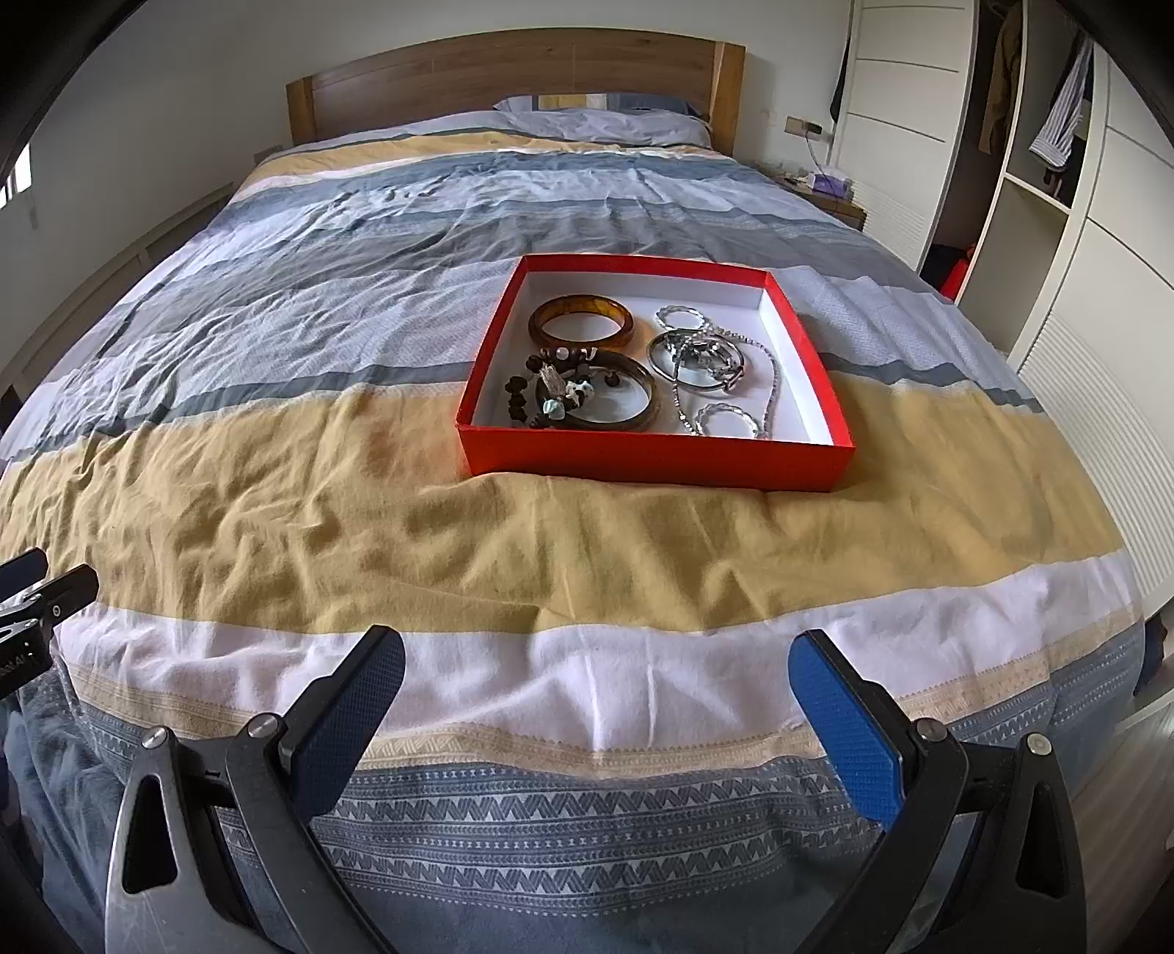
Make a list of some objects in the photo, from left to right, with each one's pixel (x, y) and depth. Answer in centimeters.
1. brown bangle: [554, 307], 32.3 cm
2. brown bangle: [610, 360], 28.4 cm
3. silver bracelet: [715, 357], 29.8 cm
4. red box: [811, 446], 20.7 cm
5. wooden nightstand: [846, 211], 130.6 cm

